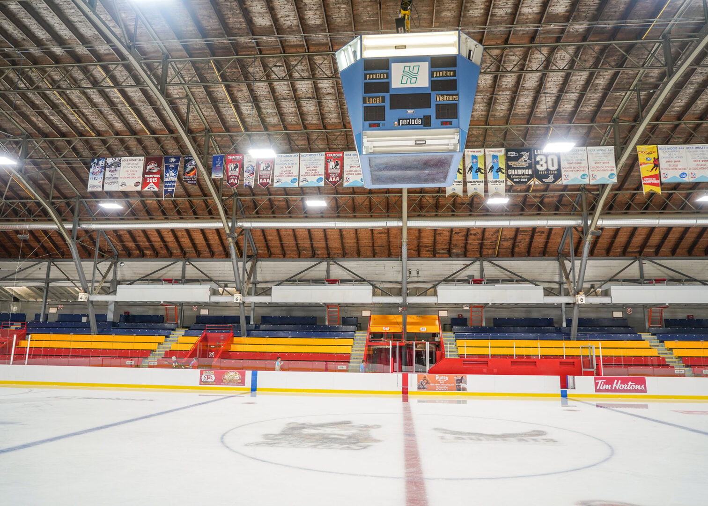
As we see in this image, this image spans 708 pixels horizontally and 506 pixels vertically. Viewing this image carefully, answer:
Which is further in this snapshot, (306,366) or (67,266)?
(67,266)

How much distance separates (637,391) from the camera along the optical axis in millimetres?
19875

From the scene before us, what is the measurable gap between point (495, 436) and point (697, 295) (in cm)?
2503

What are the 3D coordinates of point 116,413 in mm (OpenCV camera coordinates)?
(-6222, 4199, 12211)

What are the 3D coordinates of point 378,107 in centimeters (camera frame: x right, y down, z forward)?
(46, -281, 897)

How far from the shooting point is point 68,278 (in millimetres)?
34500

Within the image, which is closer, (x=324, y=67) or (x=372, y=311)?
(x=324, y=67)

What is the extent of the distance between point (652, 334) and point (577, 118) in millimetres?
17261

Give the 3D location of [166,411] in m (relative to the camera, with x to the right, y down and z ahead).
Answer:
(-5.26, 4.44, 13.11)

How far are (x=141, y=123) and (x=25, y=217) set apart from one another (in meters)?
15.7

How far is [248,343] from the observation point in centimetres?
2950

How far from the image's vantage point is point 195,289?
30531 millimetres

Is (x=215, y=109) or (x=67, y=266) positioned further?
(x=67, y=266)

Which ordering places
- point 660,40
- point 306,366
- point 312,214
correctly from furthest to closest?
point 312,214, point 306,366, point 660,40

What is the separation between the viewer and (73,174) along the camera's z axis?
27.8 m

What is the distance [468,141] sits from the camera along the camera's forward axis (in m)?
23.6

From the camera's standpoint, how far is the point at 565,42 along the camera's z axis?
17375 millimetres

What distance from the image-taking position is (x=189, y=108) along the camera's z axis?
69.9 feet

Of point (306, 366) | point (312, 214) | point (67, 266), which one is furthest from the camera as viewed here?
point (67, 266)

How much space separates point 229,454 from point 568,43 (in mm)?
16874

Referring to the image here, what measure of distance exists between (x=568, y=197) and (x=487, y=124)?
775cm

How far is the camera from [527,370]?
2444 centimetres

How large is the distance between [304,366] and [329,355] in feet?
19.2
